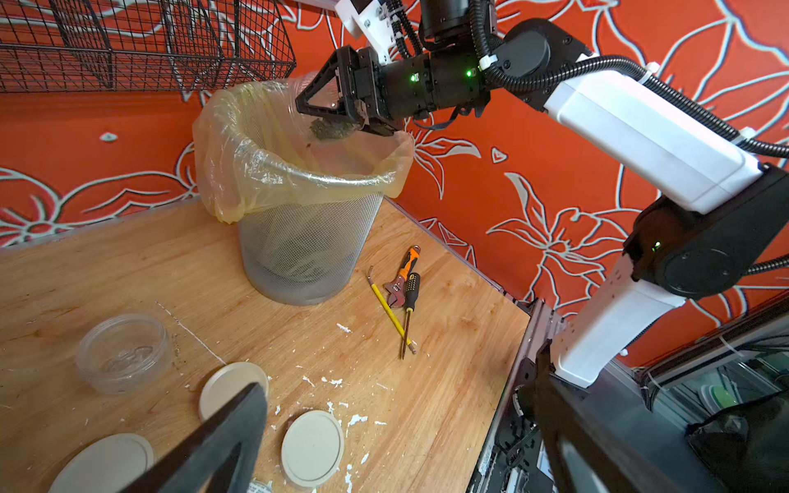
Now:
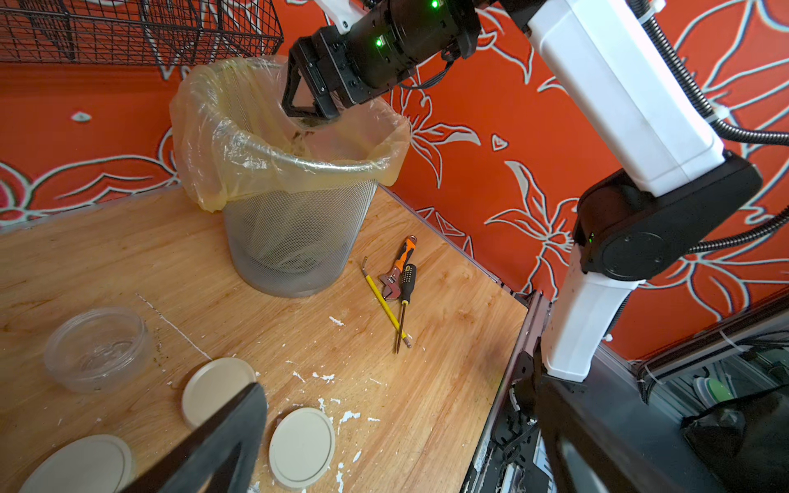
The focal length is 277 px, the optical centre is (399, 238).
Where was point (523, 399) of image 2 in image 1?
[526, 404]
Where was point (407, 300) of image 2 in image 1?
[411, 307]
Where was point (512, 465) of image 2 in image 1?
[516, 469]
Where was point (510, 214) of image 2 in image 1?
[511, 224]
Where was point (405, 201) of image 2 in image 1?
[409, 212]
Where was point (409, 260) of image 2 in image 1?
[413, 269]
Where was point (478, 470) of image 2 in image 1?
[483, 474]
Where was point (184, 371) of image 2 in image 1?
[200, 374]
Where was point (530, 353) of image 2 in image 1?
[533, 359]
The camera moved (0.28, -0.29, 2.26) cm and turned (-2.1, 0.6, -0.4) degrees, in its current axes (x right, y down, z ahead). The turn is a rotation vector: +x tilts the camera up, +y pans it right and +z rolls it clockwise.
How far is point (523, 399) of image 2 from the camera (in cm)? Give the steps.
Same point in image 1: (526, 404)
Lens distortion: small, but non-square pixels can throw off triangulation
Estimated depth ≈ 47.7 cm
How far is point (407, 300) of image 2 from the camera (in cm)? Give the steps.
Same point in image 1: (411, 307)
Lens distortion: small
Without the rotation = (411, 307) rotated by (2.1, -0.6, 0.4) degrees = (408, 296)
Parallax in y = 296 − 300 = -4 px, too small to triangulate
Estimated depth ≈ 56.3 cm
